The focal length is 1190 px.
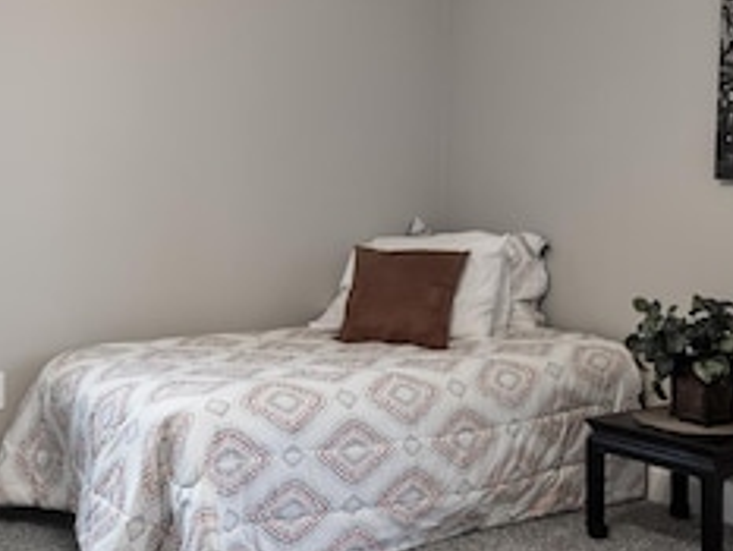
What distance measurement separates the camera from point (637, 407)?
167 inches

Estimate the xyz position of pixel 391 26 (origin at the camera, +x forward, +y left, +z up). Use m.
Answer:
(4.89, -0.10, 1.03)

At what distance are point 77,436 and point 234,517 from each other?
0.63 meters

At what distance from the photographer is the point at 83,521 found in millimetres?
3366

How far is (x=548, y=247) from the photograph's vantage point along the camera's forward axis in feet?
15.5

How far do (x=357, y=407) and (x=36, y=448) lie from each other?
1087 mm

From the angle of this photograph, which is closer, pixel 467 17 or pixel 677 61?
pixel 677 61

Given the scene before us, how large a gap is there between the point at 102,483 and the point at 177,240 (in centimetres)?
124

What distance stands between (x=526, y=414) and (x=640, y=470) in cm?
62

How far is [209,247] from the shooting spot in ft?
14.5

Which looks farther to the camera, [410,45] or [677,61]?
[410,45]

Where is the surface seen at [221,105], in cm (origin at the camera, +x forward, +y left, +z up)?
(441, 55, 64)

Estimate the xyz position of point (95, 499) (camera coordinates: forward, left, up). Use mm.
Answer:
(3324, 761, -624)

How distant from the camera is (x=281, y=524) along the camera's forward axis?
337 centimetres

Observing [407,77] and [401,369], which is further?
[407,77]

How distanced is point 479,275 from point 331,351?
0.73 m

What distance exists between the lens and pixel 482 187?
16.3 ft

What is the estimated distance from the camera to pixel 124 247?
418 centimetres

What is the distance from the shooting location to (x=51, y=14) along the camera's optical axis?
392 cm

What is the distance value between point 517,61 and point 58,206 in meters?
1.93

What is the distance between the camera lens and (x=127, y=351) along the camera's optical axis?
3897 mm
